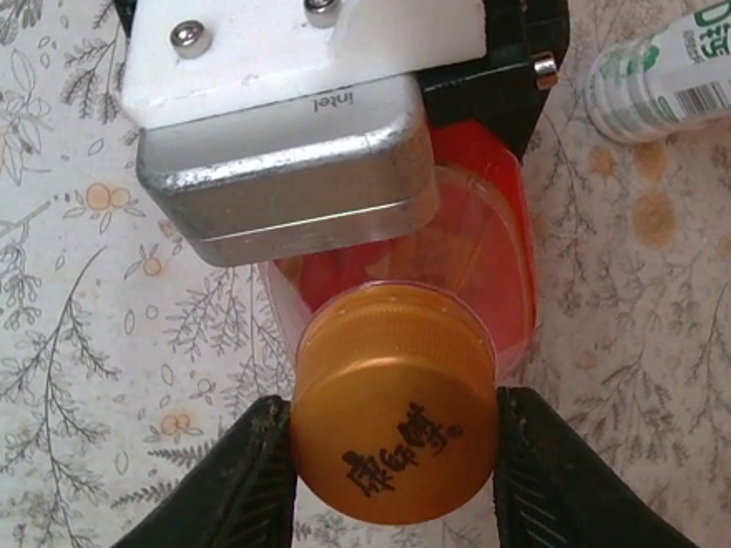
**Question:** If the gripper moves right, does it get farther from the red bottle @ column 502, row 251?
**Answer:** no

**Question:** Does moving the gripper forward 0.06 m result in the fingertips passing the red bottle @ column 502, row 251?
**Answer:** yes

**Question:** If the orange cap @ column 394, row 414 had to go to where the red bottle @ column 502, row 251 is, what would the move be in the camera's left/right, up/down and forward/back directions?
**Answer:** right 0.022 m, up 0.019 m and forward 0.038 m

